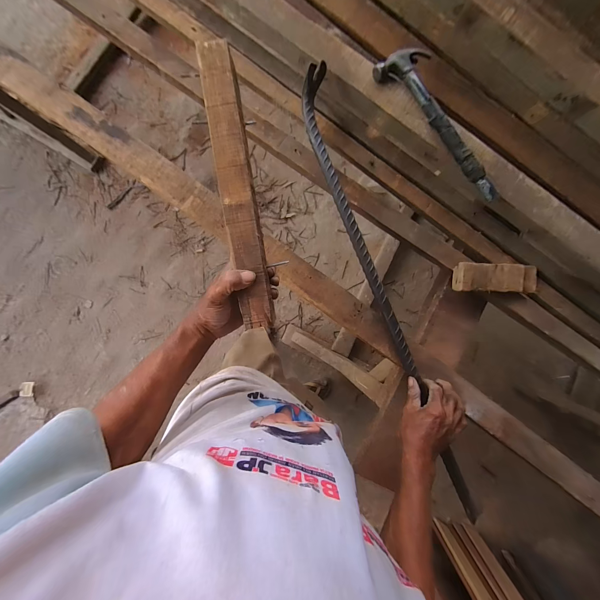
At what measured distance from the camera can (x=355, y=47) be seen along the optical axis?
564mm

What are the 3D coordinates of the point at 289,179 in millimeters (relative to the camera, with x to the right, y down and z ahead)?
(-53, -612, 1369)

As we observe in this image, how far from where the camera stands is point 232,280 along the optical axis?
1.096 feet

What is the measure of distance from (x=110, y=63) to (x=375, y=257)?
59.47 inches

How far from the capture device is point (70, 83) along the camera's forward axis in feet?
3.941

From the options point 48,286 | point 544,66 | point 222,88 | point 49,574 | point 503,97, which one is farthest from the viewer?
point 48,286

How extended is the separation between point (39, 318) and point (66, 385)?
1.083 ft

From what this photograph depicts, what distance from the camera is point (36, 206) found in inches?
48.22

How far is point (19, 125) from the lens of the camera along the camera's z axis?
1189 millimetres

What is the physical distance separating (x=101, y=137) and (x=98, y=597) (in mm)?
648

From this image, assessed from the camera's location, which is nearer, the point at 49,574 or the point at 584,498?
the point at 49,574

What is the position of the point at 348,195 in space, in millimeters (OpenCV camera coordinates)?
(106, -227, 583)

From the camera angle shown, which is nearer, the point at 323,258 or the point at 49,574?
the point at 49,574

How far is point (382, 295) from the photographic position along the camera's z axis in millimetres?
534

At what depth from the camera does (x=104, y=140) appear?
1.661 ft

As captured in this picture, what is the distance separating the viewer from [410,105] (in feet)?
1.725

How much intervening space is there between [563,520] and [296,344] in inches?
59.00

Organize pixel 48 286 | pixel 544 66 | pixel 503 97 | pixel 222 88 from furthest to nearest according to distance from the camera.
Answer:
pixel 48 286
pixel 503 97
pixel 544 66
pixel 222 88

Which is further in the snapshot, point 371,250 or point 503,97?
point 371,250

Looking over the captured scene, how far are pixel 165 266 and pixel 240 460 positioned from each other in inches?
48.99

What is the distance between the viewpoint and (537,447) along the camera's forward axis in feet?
1.906

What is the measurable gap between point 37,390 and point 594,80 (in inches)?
80.14

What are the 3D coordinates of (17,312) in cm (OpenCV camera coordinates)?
(-127.6, 5.5, 121.6)
